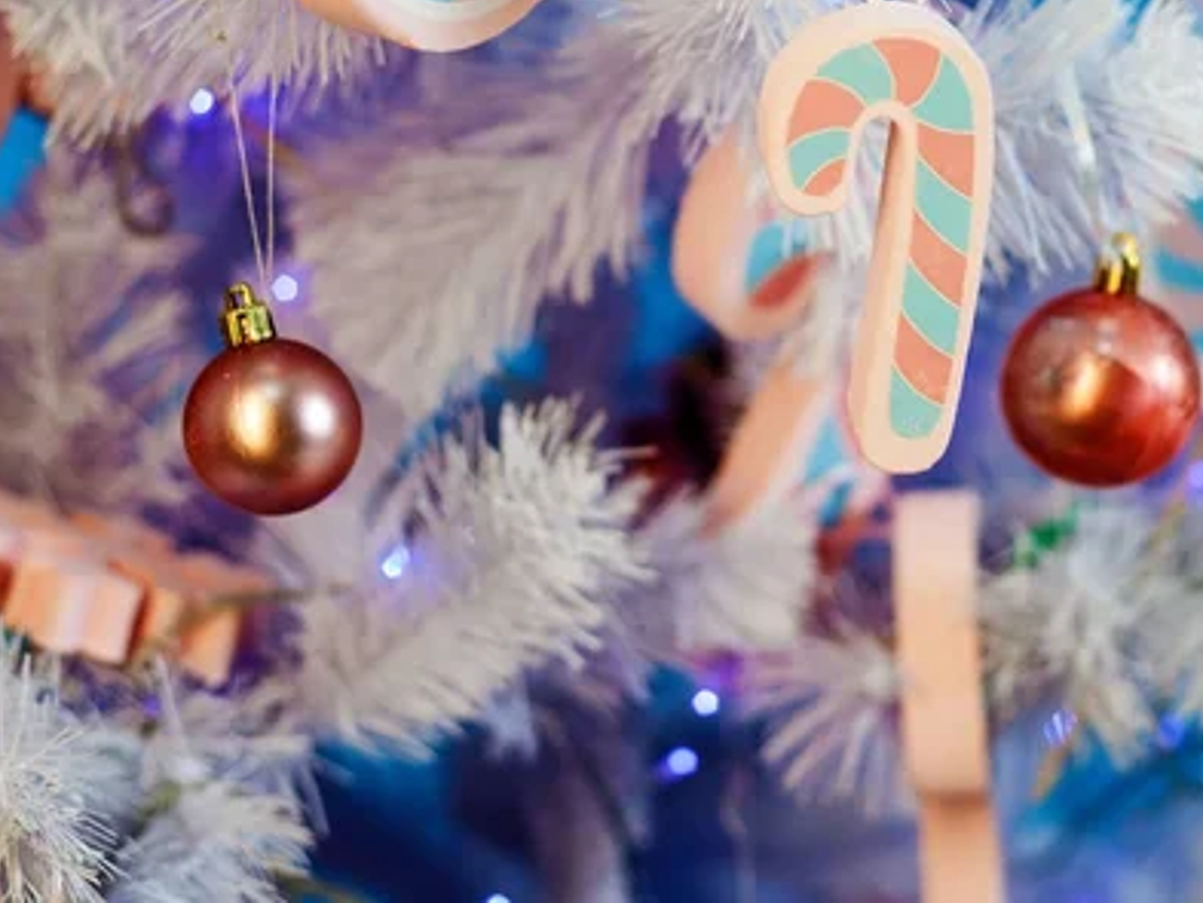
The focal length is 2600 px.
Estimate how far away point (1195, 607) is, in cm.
89.0
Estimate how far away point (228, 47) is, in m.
0.766
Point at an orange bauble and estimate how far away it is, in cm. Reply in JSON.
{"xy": [1103, 384], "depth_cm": 81.0}
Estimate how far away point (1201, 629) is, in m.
0.879
